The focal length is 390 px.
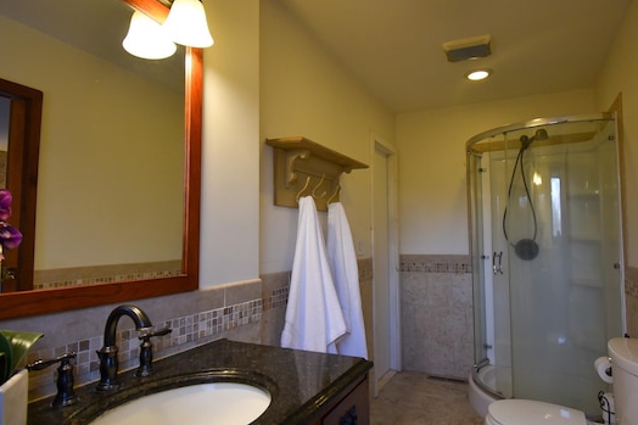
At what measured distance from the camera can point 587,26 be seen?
2.08m

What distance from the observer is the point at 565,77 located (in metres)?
2.76

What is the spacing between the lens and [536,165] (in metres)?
2.52

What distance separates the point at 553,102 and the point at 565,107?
97mm

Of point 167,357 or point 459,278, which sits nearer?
point 167,357

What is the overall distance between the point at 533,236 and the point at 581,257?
0.29 m

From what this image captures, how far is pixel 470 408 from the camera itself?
2.71 metres

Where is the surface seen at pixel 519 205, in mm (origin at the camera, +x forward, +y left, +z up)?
(2601, -1353, 48)

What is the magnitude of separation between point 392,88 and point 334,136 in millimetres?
846

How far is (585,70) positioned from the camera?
8.65 feet

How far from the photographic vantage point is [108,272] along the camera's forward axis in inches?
40.6

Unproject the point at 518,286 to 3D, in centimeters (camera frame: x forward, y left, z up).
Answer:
(256, -132, -49)

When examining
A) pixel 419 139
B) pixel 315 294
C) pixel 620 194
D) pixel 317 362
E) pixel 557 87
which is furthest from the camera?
pixel 419 139

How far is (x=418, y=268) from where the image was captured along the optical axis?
3434 millimetres

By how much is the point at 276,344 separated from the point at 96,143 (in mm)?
1152

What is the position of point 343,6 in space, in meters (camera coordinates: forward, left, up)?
(1.93, -0.12, 1.00)

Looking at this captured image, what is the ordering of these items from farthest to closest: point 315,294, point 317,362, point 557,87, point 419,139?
point 419,139 > point 557,87 > point 315,294 > point 317,362

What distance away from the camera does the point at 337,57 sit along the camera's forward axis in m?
2.49

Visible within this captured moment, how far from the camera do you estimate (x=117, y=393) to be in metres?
0.90

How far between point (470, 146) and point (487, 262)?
919 millimetres

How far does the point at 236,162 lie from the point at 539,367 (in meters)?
2.25

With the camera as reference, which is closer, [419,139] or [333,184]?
[333,184]

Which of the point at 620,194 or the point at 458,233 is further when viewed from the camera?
the point at 458,233
